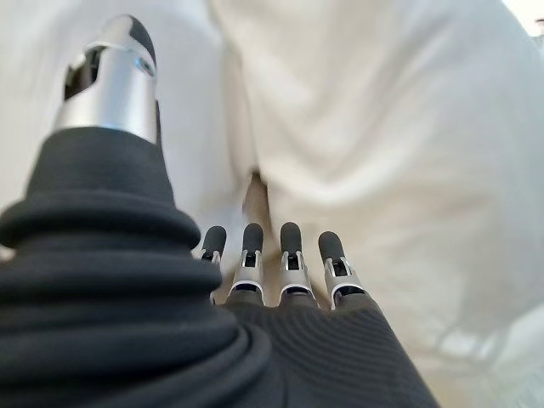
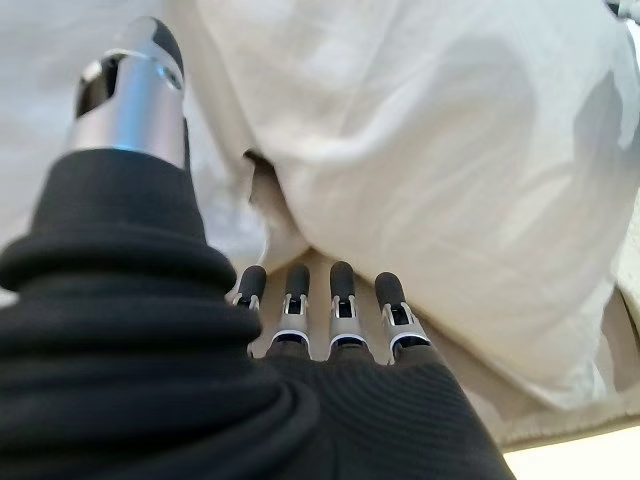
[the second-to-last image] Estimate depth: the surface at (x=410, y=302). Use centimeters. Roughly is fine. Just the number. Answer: 19
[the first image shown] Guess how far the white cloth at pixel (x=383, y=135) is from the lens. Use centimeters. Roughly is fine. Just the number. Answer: 17
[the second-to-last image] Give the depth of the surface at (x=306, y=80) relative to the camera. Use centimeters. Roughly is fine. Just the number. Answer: 18
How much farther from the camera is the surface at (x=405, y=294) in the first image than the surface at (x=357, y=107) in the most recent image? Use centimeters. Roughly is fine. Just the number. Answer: 3
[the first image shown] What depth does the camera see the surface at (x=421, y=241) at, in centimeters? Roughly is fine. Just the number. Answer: 19
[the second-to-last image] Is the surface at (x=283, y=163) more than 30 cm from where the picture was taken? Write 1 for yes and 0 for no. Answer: 0
